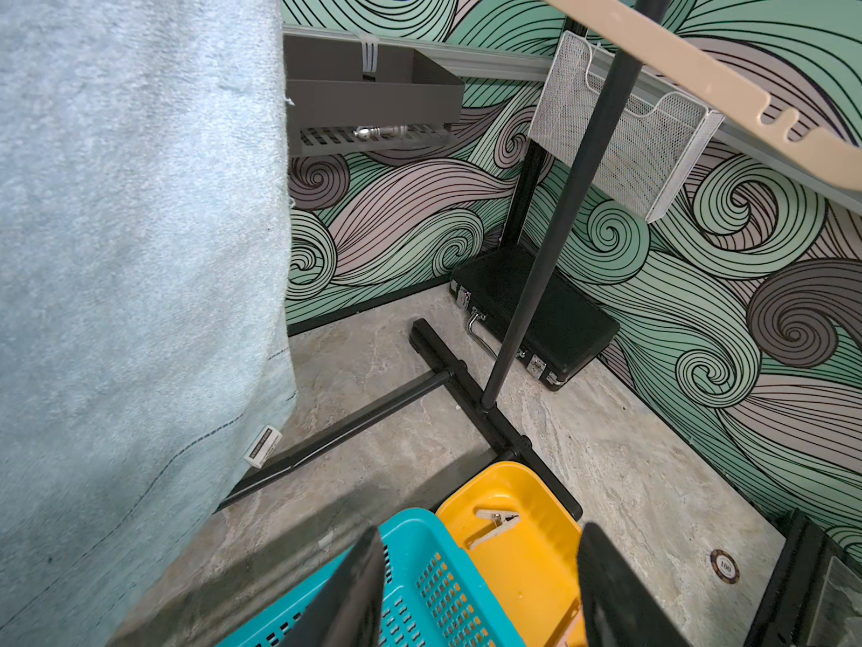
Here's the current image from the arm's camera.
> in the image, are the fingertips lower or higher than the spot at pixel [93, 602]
In the image, the fingertips appear higher than the spot at pixel [93, 602].
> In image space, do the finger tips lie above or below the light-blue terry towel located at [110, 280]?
In the image, the finger tips are below the light-blue terry towel located at [110, 280].
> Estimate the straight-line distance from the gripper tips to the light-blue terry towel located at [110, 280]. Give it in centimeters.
I estimate 17.1 cm.
